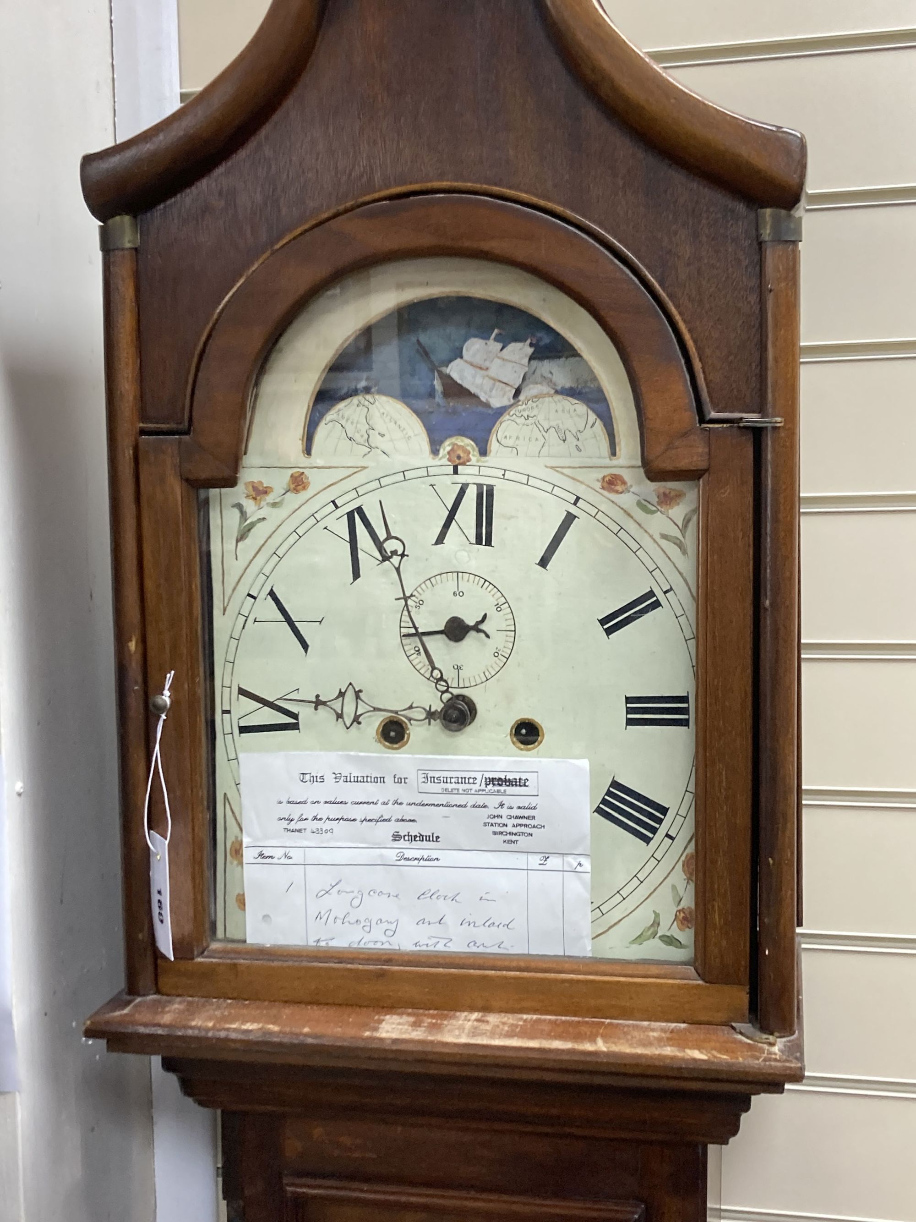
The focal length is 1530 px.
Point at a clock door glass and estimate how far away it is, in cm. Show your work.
Location: (477, 572)
Endpoints: (354, 274), (599, 953)
Span in the image = sqrt((599 - 354)^2 + (953 - 274)^2) = 722 px
True span: about 43.8 cm
Distance = focal length * true span / span in the image = 1530 * 43.8 / 722 = 92.8 cm
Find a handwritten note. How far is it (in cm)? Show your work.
Location: (417, 852)
Endpoints: (246, 842), (588, 862)
Span in the image = sqrt((588 - 246)^2 + (862 - 842)^2) = 343 px
True span: about 21.0 cm
Distance = focal length * true span / span in the image = 1530 * 21.0 / 343 = 93.7 cm
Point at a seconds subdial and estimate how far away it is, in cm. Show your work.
Location: (460, 627)
Endpoints: (417, 587), (501, 669)
Span in the image = sqrt((501 - 417)^2 + (669 - 587)^2) = 117 px
True span: about 7.2 cm
Distance = focal length * true span / span in the image = 1530 * 7.2 / 117 = 94.2 cm
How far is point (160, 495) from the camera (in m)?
0.93
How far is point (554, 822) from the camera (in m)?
0.92
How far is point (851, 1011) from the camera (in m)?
1.14
